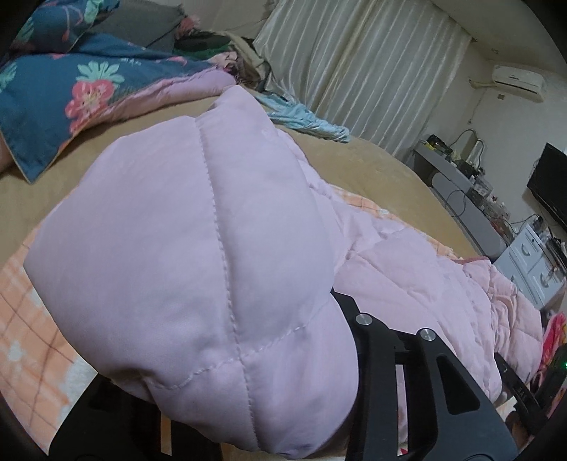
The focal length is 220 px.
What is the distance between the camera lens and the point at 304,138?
76.3cm

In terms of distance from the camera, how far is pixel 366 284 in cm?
15.5

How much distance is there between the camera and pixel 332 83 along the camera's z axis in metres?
2.00

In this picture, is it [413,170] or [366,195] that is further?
[413,170]

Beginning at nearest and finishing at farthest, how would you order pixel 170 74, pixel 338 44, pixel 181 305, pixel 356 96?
pixel 181 305, pixel 170 74, pixel 338 44, pixel 356 96

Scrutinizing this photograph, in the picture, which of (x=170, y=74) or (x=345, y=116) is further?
(x=345, y=116)

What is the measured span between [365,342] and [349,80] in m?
2.61

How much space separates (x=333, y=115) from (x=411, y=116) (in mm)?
995

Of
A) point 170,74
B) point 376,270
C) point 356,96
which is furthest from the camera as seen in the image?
point 356,96

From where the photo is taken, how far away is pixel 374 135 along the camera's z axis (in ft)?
7.58

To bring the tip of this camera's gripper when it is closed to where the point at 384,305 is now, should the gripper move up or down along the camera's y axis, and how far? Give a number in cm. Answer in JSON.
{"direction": "down", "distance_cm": 2.4}

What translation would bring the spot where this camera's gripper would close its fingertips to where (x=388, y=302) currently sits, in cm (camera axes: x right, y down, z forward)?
(8.0, 2.3, 1.2)

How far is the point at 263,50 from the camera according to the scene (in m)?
1.78

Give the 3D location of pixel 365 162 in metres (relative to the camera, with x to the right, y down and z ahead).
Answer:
(0.350, -0.266, 0.852)

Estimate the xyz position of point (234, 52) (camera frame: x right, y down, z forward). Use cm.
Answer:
(-41.7, -148.0, 139.5)

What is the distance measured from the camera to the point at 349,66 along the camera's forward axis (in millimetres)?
1853

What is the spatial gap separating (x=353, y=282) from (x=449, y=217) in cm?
107.3

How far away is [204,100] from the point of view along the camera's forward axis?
0.78 metres

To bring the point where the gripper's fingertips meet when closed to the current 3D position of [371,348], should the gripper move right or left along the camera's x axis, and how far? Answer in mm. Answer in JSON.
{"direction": "right", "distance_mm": 29}

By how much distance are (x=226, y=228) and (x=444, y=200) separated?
2.19 m

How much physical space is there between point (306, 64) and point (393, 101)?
42.70 inches

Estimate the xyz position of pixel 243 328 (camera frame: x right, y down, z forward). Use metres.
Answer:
(-0.010, 0.027, 0.053)

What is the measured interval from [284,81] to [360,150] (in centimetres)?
162.9

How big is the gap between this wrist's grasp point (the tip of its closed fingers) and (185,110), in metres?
0.71

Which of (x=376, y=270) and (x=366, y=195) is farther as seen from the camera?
(x=366, y=195)

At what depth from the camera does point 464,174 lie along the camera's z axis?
1.66m

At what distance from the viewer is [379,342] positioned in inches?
2.43
